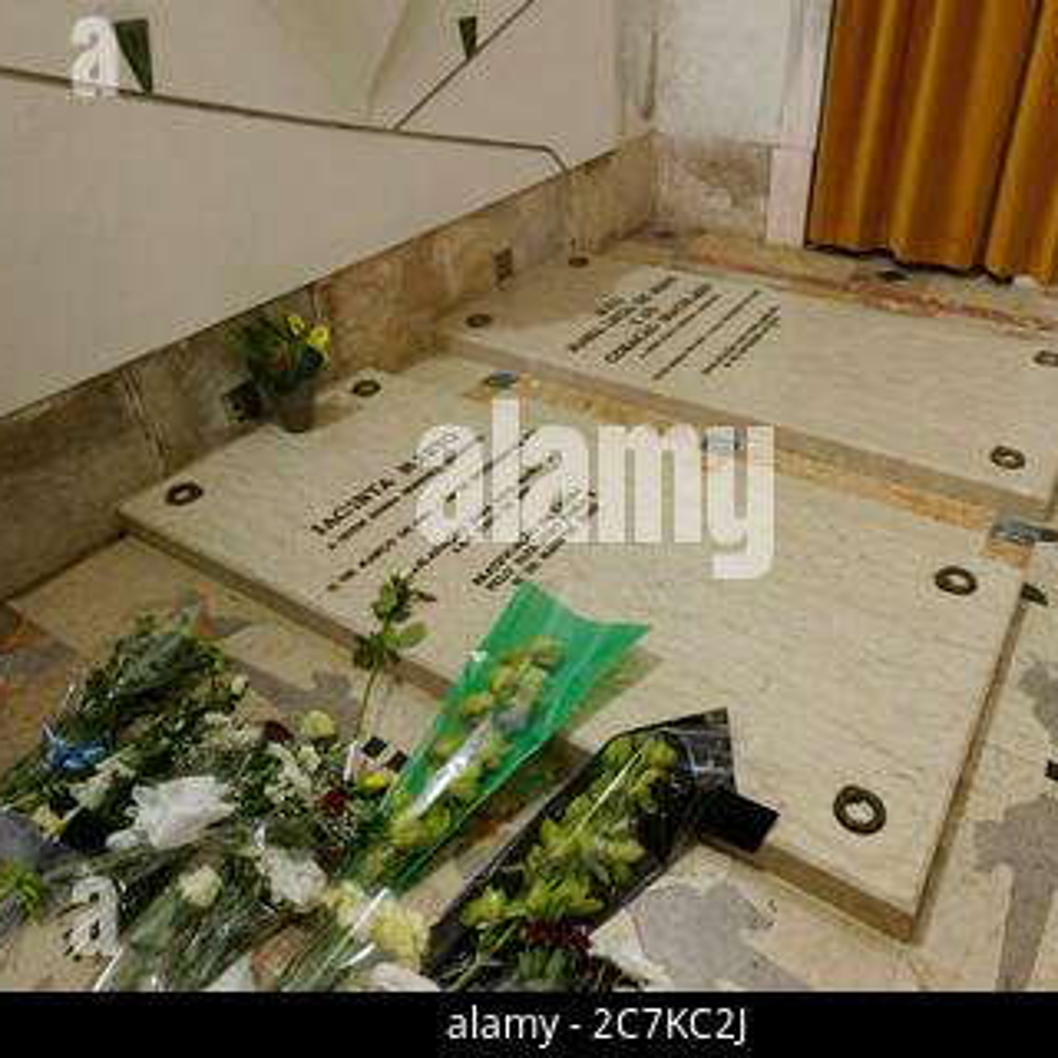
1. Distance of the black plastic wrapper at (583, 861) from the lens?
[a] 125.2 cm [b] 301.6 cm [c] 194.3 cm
a
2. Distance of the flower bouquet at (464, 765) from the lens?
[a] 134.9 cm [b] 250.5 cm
a
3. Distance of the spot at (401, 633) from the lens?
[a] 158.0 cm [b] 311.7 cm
a
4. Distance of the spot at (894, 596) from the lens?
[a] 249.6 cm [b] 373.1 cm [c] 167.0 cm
c
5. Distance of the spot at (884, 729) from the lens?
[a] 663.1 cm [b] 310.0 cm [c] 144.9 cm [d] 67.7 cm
c
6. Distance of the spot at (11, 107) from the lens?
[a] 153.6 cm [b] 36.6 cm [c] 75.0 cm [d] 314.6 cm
a
